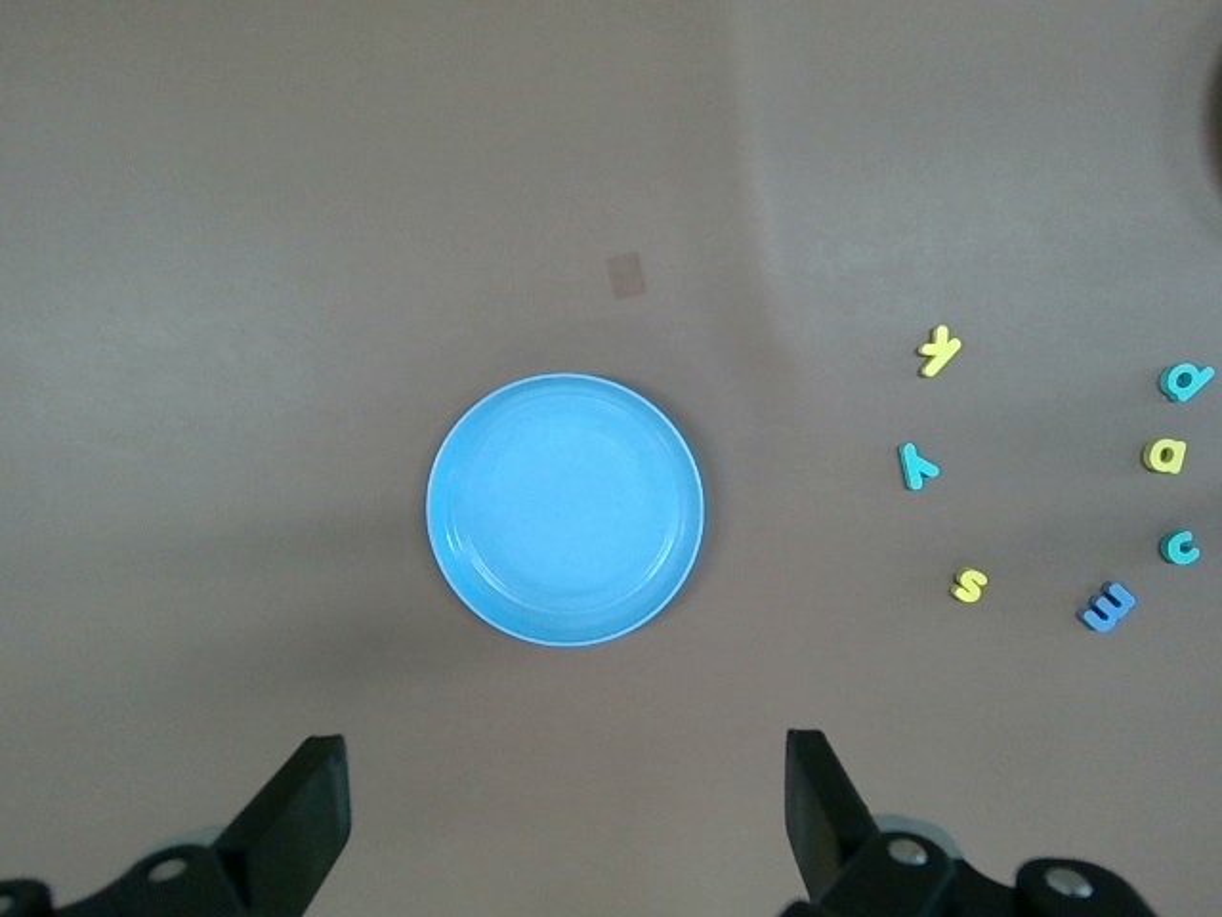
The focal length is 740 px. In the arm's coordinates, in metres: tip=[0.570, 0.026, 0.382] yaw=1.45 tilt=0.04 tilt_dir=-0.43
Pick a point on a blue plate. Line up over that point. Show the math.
Blue plate: pixel (568, 509)
Where the gripper would land: (610, 484)
Error right in the image ≈ -0.031 m
Error up in the image ≈ -0.018 m
Image right, in the arm's axes = (cos(yaw), sin(yaw)) = (cos(1.45), sin(1.45)) = (0.121, 0.993)
Image up, in the arm's axes = (-sin(yaw), cos(yaw)) = (-0.993, 0.121)
Move = error right × image right + error up × image up = -0.031 × (0.121, 0.993) + (-0.018) × (-0.993, 0.121) = (0.014, -0.033) m
Goal = tip + move = (0.570, 0.026) + (0.014, -0.033) = (0.584, -0.007) m
Distance to move = √(0.014² + (-0.033)²) = 0.036 m
Lined up before moving (within 0.02 m)? 0.036 ≥ 0.02, so no
